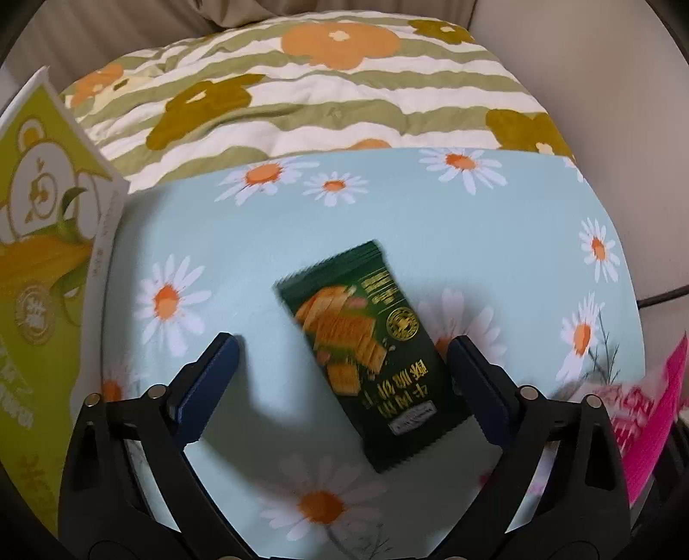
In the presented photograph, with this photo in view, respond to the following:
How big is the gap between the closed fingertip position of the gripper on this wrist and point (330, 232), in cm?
5.2

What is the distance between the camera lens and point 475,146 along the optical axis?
386mm

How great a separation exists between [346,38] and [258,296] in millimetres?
666

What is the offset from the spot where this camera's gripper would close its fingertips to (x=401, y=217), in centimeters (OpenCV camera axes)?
(3.0, -6.0, 0.7)

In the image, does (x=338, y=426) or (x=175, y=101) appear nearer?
(x=338, y=426)

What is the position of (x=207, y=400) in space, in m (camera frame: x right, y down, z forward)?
(-0.049, 0.049, 0.077)

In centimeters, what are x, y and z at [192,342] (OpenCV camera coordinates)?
(-7.5, 3.8, 11.2)

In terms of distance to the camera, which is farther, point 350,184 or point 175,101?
point 175,101

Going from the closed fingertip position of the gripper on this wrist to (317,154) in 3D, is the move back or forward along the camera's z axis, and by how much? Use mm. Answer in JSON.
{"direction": "forward", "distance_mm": 40}

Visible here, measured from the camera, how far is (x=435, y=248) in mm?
131

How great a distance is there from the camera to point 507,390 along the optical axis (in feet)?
0.222

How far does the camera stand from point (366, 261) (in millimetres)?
123

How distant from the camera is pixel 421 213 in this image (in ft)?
0.456

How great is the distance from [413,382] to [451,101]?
0.527 meters

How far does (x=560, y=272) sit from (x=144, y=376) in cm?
25.0

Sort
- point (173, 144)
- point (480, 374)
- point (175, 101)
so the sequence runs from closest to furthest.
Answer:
point (480, 374)
point (173, 144)
point (175, 101)

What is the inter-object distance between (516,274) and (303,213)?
123mm

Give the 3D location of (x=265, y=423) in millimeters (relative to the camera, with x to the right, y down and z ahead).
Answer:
(-36, 71, 100)

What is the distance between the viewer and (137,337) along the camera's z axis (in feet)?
0.363

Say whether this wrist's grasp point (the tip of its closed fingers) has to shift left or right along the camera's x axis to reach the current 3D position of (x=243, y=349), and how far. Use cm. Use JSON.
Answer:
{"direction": "left", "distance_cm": 4.6}

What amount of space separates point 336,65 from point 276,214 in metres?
0.523

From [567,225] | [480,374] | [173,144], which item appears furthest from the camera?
[173,144]

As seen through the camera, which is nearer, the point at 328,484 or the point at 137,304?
the point at 328,484

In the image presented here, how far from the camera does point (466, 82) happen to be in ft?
1.457

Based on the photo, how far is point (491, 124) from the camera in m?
0.401

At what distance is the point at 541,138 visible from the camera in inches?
15.21

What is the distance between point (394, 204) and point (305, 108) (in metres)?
0.379
